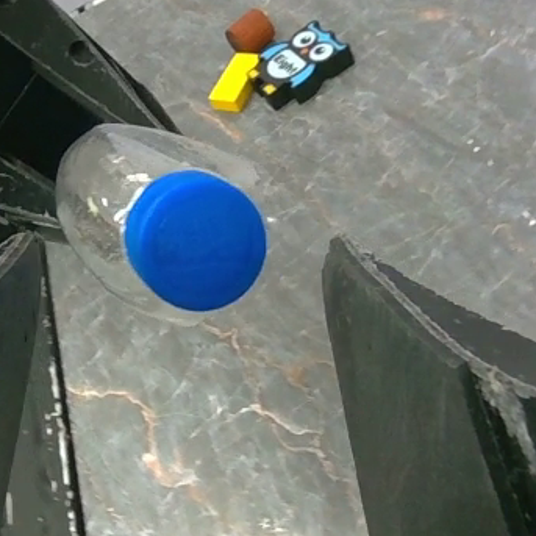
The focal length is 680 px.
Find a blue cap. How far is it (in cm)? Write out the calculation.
Position in the image: (194, 230)
Endpoints: (145, 188), (247, 290)
Size in the image = √((247 - 145)² + (290 - 188)²) = 144 px
True size ≈ 3.1 cm
Depth = focal length · true size / size in the image = 680 · 3.1 / 144 = 14.6 cm
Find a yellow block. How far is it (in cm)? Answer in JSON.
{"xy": [232, 92], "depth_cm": 51.0}
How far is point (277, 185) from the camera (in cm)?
45.3
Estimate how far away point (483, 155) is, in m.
0.401
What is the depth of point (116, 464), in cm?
37.3
